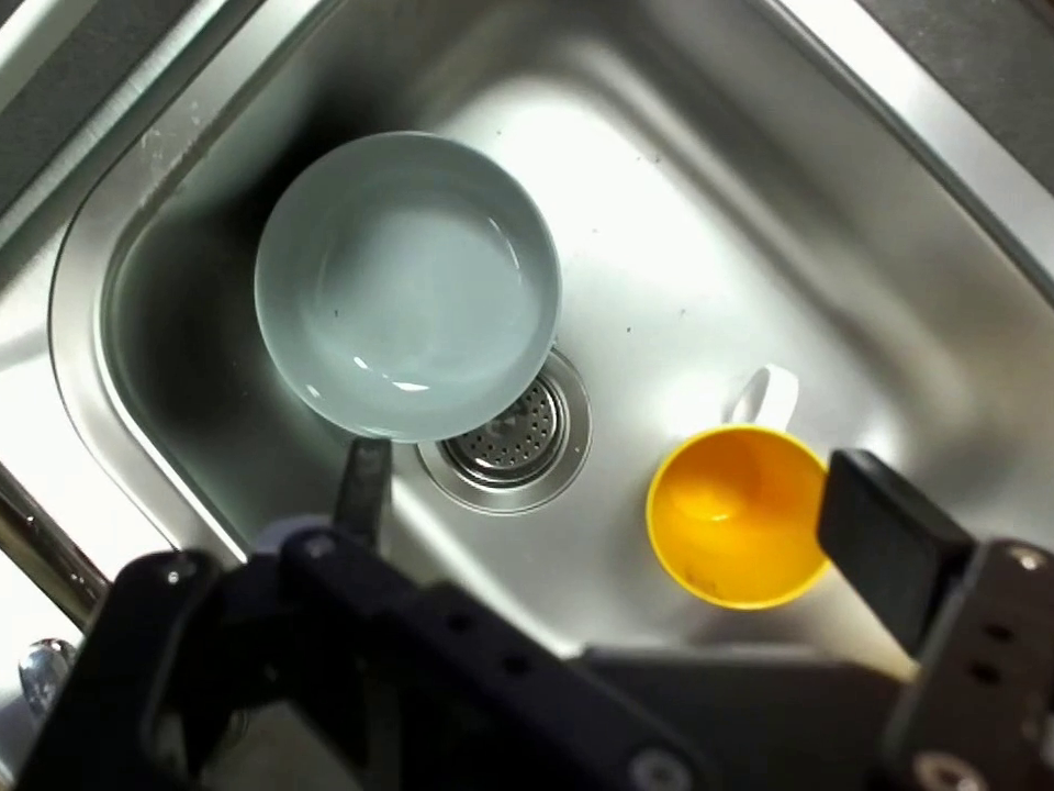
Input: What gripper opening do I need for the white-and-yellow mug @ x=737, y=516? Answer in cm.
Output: 9.5 cm
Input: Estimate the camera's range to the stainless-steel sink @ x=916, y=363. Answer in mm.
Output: 468 mm
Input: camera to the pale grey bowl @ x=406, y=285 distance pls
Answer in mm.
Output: 522 mm
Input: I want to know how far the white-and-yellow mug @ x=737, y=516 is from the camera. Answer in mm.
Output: 505 mm
